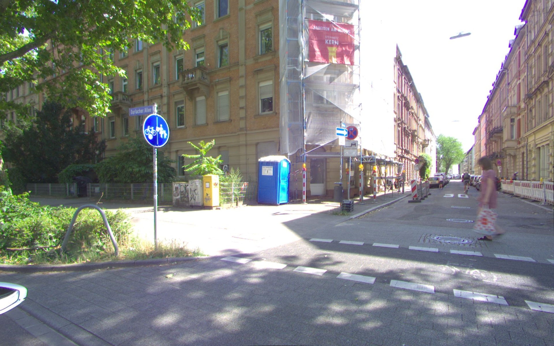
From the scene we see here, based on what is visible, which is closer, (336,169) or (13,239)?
(13,239)

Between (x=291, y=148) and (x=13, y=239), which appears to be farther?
(x=291, y=148)

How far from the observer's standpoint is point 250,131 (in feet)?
59.7

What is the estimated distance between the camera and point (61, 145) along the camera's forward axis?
21607mm

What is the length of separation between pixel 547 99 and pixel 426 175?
36.3 meters

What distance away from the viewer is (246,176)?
18.4m

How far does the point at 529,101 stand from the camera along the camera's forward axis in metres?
26.1

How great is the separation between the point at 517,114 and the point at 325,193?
28.5m

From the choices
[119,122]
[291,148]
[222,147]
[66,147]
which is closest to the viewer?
[291,148]

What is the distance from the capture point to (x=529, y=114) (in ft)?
88.2

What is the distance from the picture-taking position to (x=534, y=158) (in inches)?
977

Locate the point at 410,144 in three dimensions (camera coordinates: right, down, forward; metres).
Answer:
(20.91, -5.05, 44.53)

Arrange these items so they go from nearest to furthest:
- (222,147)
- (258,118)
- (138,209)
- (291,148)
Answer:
1. (138,209)
2. (291,148)
3. (258,118)
4. (222,147)

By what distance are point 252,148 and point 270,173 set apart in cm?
539

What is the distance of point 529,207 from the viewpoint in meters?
13.8

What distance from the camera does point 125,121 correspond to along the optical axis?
1043 inches

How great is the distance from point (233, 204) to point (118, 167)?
727cm

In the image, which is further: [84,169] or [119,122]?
[119,122]

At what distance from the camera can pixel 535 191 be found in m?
15.4

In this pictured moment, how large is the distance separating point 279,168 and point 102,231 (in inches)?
334

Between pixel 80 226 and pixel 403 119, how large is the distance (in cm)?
3858

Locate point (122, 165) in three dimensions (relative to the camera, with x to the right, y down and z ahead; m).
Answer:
(-8.26, -0.66, 15.14)

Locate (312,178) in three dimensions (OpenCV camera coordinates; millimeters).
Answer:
(2168, 29, 17306)
